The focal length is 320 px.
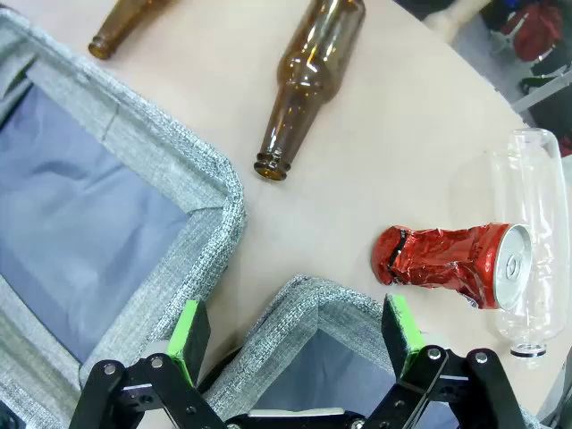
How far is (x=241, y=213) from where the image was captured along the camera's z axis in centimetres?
17.9

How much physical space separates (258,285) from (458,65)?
1.085 ft

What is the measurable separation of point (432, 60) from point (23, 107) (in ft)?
1.43

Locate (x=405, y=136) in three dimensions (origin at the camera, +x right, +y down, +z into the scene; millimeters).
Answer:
(114, -82, 291)

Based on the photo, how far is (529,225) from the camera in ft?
1.00

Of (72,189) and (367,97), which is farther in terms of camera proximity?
(367,97)

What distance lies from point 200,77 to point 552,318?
485 millimetres

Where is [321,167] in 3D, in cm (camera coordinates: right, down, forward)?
(2.9, -4.6, 27.4)

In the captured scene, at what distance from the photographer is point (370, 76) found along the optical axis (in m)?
0.29

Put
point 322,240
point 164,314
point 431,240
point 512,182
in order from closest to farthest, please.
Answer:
point 164,314, point 431,240, point 322,240, point 512,182

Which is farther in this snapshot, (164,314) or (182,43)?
(182,43)

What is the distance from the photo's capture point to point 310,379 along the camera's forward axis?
239mm

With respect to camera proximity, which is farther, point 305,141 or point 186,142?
point 305,141

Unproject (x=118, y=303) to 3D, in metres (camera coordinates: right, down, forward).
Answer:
(-0.133, 0.064, 0.228)

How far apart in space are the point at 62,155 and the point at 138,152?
0.269ft

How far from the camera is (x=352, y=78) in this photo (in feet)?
0.95

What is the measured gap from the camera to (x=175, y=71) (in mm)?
266

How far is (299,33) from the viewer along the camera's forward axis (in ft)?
0.80

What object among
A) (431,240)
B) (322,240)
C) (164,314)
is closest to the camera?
(164,314)

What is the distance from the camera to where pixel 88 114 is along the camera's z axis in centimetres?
22.9

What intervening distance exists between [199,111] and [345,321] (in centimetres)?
21.3

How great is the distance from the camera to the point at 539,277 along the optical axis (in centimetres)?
30.0

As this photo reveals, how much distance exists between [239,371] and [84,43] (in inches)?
13.31
